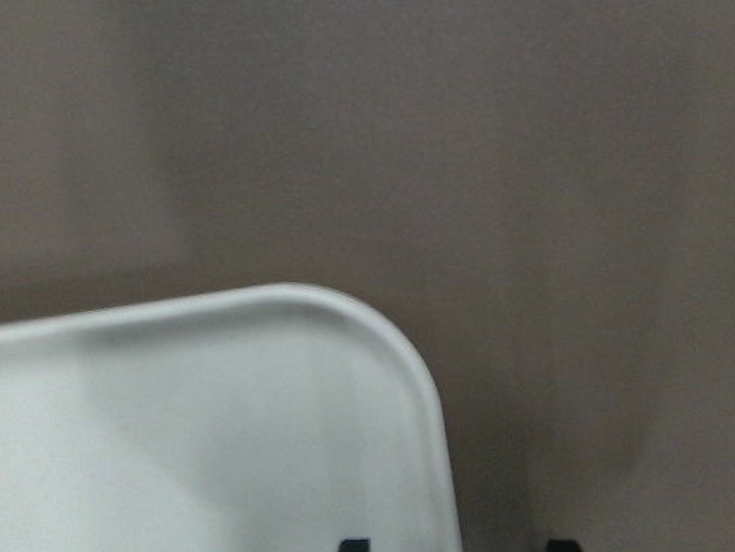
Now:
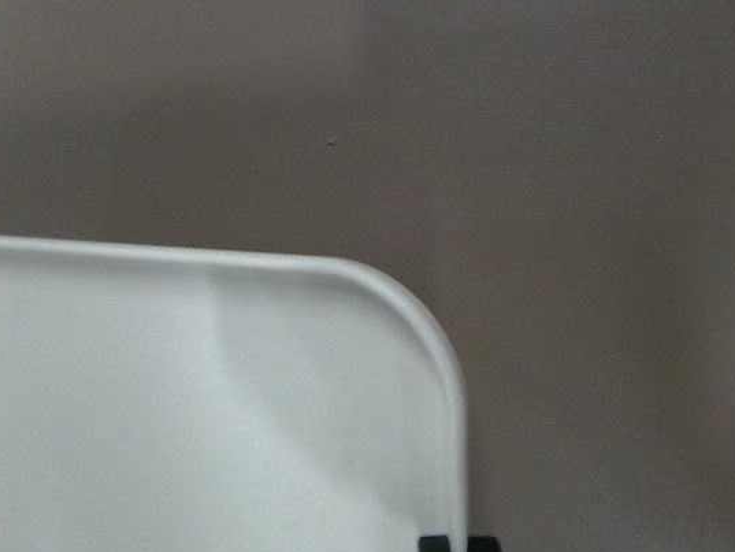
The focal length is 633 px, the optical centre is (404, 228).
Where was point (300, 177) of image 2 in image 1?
out of view
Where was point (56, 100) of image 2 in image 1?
out of view
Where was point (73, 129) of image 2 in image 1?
out of view
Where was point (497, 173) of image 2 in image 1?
out of view
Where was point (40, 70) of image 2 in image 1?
out of view
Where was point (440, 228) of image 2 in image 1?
out of view
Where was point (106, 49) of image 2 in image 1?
out of view
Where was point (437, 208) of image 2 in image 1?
out of view
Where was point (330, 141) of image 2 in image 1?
out of view
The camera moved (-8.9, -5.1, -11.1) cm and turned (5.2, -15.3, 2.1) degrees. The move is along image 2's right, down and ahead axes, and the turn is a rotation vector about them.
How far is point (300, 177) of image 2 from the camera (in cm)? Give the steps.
Same point in image 1: out of view, so can't triangulate
Depth ≈ 29.1 cm
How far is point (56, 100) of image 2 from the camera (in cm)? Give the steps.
Same point in image 1: out of view, so can't triangulate
Depth ≈ 32.1 cm
